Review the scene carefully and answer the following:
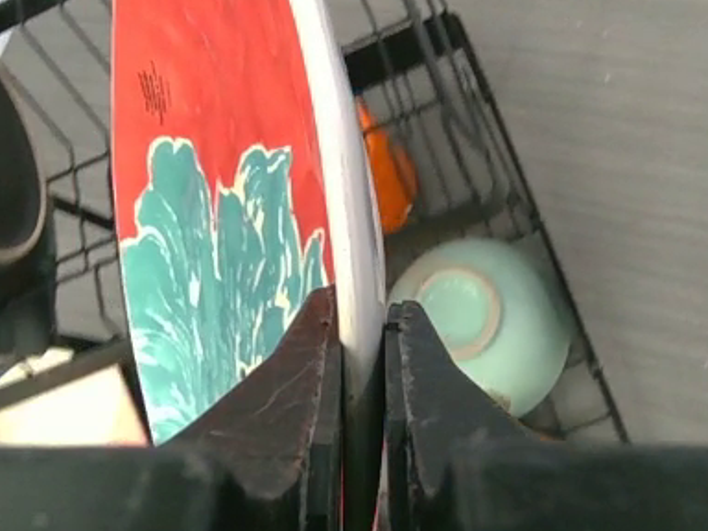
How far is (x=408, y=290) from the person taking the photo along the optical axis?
47.1cm

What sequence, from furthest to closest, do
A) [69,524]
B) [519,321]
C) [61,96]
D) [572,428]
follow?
[61,96]
[572,428]
[519,321]
[69,524]

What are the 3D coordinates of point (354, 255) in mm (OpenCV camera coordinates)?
(0, -2, 111)

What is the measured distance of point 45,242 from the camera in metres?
0.373

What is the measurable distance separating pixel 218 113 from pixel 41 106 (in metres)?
0.581

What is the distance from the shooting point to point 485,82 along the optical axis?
0.548m

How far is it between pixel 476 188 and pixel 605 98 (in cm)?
11.0

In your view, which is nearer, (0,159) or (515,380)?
(0,159)

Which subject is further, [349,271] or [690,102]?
[690,102]

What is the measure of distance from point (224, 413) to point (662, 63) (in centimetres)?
52.5

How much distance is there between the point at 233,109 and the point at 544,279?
12.92 inches

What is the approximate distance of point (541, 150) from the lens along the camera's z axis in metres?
0.551

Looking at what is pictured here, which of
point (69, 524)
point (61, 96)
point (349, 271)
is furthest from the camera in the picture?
point (61, 96)

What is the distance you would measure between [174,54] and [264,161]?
5.4 centimetres

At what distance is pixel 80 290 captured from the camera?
65.6 centimetres

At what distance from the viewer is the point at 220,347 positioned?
8.76 inches

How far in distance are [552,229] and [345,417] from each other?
469 millimetres

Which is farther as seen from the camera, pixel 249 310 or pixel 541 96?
pixel 541 96

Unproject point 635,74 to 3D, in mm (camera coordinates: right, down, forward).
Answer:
(196, -133, 541)

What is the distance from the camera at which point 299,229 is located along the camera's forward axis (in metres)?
0.176

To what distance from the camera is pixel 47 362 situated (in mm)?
359

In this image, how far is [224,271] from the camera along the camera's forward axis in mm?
218

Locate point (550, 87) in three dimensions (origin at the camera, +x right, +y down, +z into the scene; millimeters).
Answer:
(141, -128, 560)
